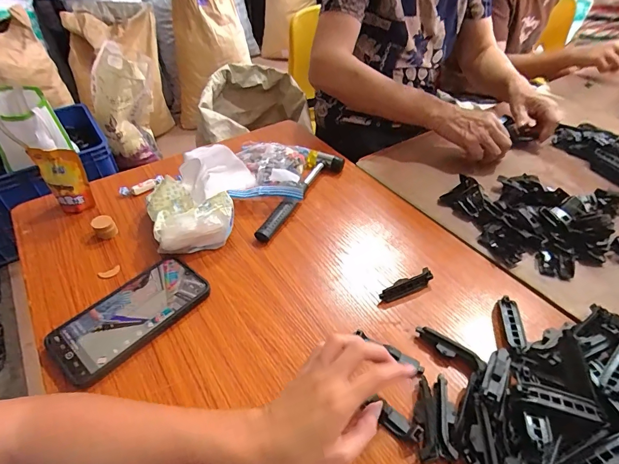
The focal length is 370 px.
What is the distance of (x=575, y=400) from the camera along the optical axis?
1.055 ft

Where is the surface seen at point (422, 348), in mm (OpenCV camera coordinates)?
(122, 125, 401)

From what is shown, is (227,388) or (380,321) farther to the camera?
(380,321)

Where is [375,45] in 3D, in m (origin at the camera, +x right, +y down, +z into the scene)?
(0.144, -0.403, 0.809)

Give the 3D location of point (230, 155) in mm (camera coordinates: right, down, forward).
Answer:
(-108, -106, 515)

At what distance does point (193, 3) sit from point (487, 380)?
164.9cm

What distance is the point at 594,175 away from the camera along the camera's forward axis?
0.62 m

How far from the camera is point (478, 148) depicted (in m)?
0.62

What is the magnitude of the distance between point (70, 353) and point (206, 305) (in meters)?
0.14

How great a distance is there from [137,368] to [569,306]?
0.49m

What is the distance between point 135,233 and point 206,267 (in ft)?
0.42

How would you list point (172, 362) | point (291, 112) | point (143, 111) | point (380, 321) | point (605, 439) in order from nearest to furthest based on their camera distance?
point (605, 439) → point (172, 362) → point (380, 321) → point (291, 112) → point (143, 111)

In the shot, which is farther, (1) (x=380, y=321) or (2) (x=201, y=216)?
(2) (x=201, y=216)

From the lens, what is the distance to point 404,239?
0.53 metres

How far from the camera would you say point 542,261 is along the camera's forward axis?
1.573 feet

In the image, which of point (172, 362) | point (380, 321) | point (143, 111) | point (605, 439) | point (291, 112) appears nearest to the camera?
point (605, 439)

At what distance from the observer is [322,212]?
1.872ft

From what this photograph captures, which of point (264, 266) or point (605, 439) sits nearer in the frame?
point (605, 439)

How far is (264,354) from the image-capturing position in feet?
1.29

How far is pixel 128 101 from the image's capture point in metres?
1.62

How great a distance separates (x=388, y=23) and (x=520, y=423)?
744mm

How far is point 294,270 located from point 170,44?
2.34 m

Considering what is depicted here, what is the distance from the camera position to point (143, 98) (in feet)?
5.35
